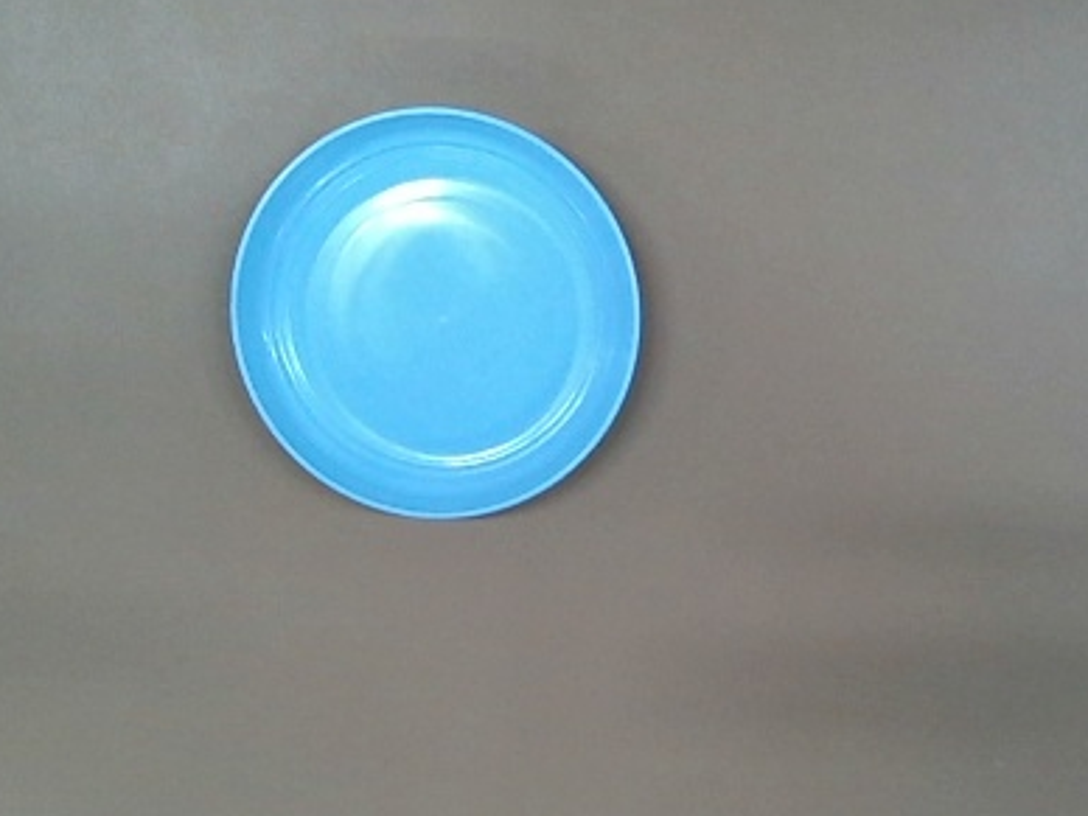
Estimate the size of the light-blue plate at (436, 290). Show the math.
Real span: about 20.0 cm
Edges: (434, 107), (434, 517)
Span in pixels = 517 - 107 = 410 px
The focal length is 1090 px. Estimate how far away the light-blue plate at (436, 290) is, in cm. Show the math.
Depth = focal length * real span / span in pixels = 1090 * 20.0 / 410 = 53.2 cm
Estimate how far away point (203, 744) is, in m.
0.591
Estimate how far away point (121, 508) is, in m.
0.566
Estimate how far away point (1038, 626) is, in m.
0.583
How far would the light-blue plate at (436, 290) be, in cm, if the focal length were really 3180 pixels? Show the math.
Depth = focal length * real span / span in pixels = 3180 * 20.0 / 410 = 155.1 cm
